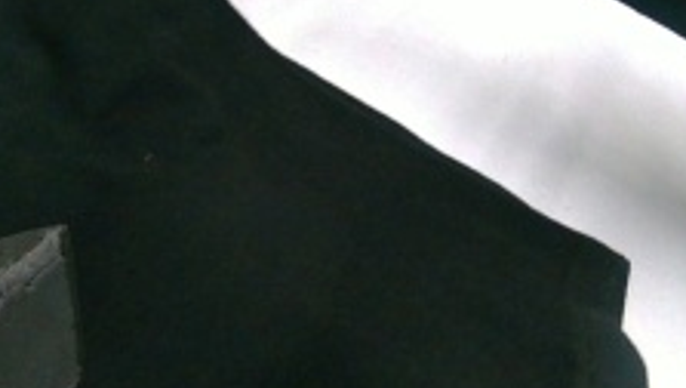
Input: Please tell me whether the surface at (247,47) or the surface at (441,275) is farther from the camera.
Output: surface at (247,47)
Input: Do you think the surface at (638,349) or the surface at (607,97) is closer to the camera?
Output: surface at (638,349)
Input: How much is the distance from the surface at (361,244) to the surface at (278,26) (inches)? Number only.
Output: 4.9
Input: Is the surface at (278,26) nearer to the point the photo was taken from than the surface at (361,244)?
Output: No
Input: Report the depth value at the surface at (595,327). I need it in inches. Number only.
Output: 10.2
